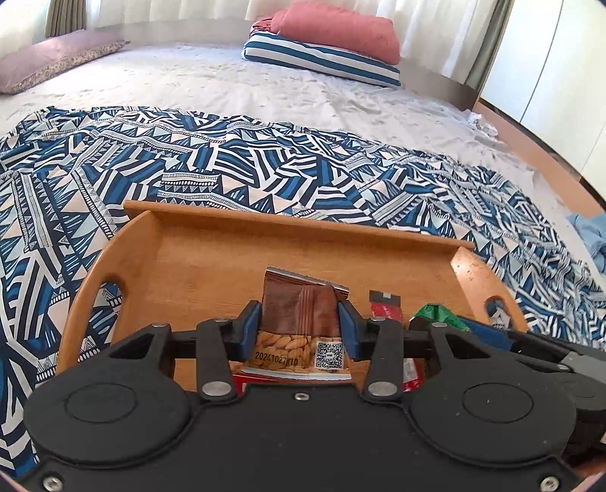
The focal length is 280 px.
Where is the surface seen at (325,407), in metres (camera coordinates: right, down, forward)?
(0.005, 0.037, 0.055)

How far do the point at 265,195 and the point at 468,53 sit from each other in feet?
5.420

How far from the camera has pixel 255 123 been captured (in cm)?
43.8

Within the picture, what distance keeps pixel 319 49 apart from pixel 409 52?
0.645 m

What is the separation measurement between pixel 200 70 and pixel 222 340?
0.812 meters

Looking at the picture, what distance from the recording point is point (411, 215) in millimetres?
349

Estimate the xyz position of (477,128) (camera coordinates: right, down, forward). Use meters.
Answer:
(0.737, -0.462, 0.958)

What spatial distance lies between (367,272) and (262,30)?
1071 millimetres

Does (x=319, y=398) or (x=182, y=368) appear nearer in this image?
(x=319, y=398)

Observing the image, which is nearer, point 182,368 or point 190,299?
point 182,368

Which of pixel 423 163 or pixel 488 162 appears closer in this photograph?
pixel 423 163

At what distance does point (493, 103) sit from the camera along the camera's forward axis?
3.550 ft

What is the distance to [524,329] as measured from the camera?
19.4 centimetres

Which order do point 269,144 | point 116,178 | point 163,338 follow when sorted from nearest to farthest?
point 163,338 < point 116,178 < point 269,144

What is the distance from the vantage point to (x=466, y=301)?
9.86 inches

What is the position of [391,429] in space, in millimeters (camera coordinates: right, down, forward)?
(18, 39, 46)

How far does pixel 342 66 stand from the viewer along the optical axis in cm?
91.2

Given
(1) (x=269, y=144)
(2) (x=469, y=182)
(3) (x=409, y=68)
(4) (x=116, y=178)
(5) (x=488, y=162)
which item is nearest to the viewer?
(4) (x=116, y=178)

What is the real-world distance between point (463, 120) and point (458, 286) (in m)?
1.078

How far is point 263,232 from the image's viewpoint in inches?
9.53

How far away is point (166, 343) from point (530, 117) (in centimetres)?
140.9

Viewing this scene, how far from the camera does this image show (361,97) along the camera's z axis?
0.757 m

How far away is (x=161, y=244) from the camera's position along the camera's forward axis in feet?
0.699
